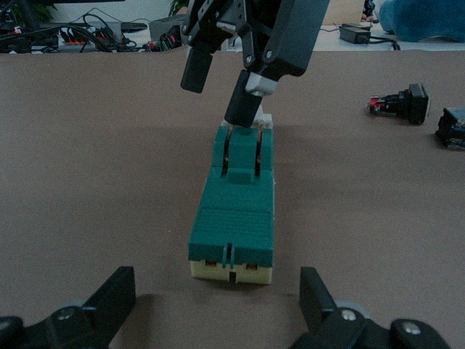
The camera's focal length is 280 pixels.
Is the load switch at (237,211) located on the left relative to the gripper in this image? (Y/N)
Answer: N.
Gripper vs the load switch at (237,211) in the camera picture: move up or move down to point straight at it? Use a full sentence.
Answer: As shown by the wrist cam, the gripper reaches the load switch at (237,211) in aim by moving up.
